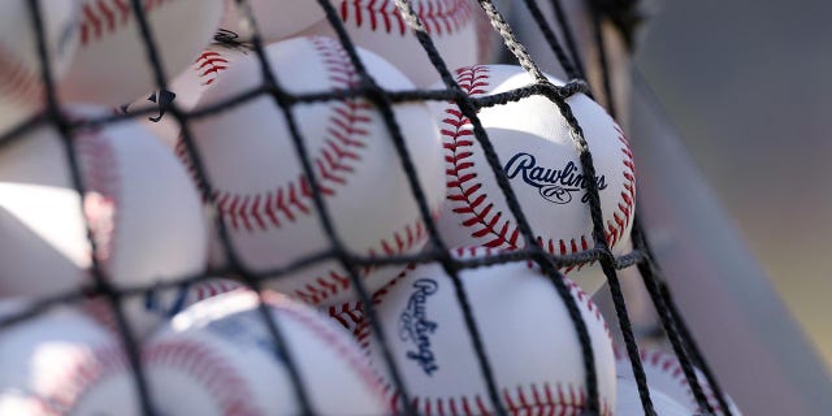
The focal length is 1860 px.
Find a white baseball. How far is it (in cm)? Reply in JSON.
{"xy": [336, 163], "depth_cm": 51.3}
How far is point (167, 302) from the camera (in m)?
0.47
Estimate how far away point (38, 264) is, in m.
0.47
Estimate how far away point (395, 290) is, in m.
0.53
